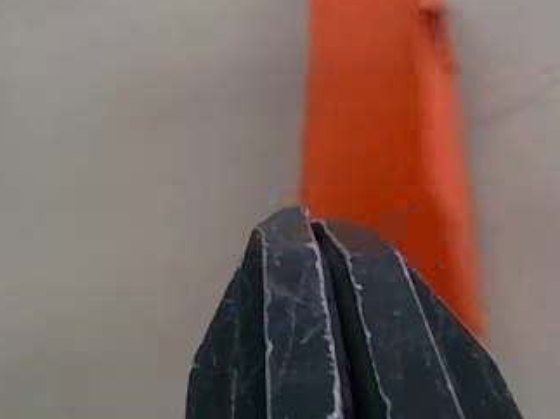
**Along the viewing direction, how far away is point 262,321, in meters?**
Point 262,321 sits about 0.068 m away.

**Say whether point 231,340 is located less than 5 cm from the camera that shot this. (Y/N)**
N

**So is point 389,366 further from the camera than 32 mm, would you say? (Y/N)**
Y

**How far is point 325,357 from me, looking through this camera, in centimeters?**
The camera is 6.5 cm from point 325,357.

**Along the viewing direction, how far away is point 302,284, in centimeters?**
The camera is 7.3 cm from point 302,284.

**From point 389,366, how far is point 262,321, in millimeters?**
The distance is about 13 mm.

